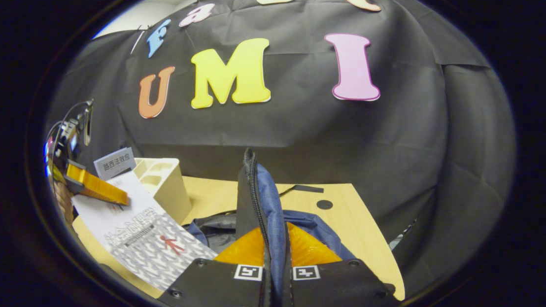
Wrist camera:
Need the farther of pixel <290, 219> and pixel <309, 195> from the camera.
pixel <309, 195>

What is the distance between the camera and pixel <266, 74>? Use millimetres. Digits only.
515

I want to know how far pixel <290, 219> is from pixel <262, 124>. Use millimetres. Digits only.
368

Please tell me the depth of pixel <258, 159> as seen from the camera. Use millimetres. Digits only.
602

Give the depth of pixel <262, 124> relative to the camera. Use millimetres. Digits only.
563

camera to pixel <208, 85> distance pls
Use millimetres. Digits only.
579

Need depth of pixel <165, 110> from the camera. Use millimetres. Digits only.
640

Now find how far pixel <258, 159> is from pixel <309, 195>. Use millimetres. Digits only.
239

